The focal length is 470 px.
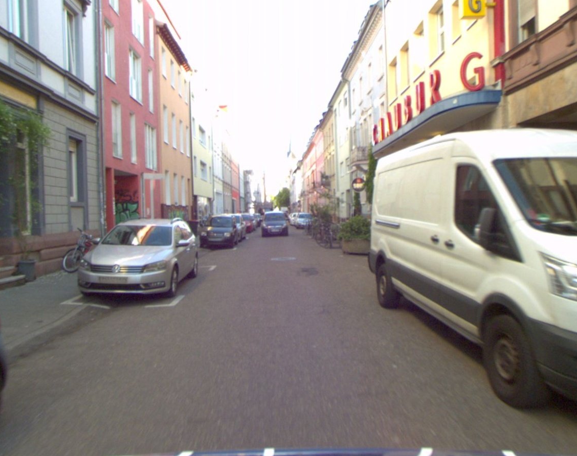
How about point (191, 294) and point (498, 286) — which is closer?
point (498, 286)

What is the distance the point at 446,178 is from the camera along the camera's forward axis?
498 cm

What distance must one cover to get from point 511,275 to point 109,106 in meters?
15.5

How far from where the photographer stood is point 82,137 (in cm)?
1374

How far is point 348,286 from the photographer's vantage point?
1033cm

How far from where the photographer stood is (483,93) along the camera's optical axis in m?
12.5

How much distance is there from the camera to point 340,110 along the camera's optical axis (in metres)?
43.2

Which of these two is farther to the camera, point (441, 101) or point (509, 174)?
point (441, 101)

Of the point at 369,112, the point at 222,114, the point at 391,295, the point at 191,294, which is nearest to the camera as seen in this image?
the point at 391,295

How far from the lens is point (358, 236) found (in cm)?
1663

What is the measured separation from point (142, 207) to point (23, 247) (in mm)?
10271

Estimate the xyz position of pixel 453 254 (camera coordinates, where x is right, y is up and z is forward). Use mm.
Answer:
(1607, -250, 4612)

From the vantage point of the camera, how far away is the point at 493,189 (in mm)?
5001

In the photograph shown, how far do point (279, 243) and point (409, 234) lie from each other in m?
17.8

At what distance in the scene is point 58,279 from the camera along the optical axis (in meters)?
11.2

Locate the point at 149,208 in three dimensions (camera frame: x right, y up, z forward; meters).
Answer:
(-6.32, 0.90, 20.91)

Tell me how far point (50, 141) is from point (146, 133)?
11.2m

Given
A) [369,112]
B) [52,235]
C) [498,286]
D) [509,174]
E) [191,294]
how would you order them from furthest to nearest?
[369,112], [52,235], [191,294], [509,174], [498,286]

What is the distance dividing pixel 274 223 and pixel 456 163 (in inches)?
1003

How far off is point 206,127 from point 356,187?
47.5 feet

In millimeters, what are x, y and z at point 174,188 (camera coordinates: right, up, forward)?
(-6299, 2195, 25383)

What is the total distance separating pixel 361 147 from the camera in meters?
30.0

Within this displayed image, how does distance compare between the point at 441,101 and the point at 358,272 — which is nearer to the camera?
the point at 358,272
